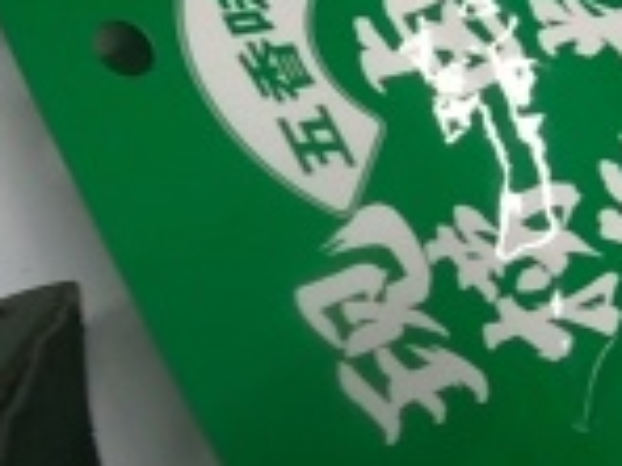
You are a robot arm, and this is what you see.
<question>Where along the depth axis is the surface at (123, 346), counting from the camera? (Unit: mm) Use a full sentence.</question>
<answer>The camera sees the surface at (123, 346) at a depth of 113 millimetres.</answer>
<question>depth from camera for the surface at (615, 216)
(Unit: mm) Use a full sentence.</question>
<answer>From where the picture was taken, the surface at (615, 216) is about 131 millimetres away.</answer>
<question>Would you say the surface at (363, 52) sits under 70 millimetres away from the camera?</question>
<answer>Nope</answer>
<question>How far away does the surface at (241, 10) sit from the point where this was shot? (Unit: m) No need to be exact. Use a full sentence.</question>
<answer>The surface at (241, 10) is at a depth of 0.12 metres.</answer>
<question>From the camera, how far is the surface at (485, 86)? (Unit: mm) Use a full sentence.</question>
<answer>Measured from the camera, the surface at (485, 86) is 132 millimetres away.</answer>
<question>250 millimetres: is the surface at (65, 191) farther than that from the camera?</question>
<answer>Nope</answer>
